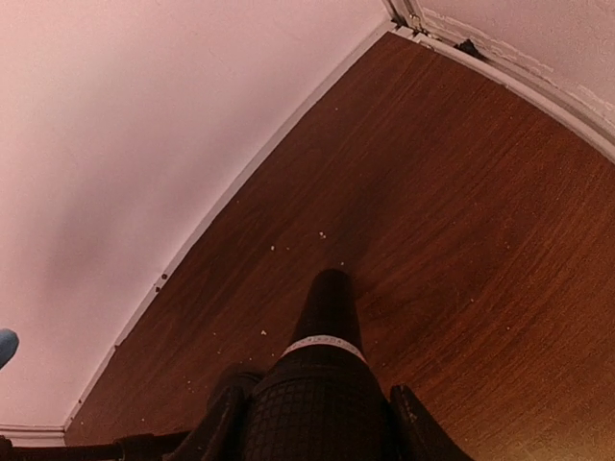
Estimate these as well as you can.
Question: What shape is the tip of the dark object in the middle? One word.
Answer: Rounded

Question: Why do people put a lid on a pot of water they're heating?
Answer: To make it boil faster

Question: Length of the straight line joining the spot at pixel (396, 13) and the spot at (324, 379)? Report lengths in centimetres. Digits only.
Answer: 42.1

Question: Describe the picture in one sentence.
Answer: A dark, rounded object with a pale band points over a brown wooden floor beside pale walls with white trim.

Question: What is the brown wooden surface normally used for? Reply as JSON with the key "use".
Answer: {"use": "walking on"}

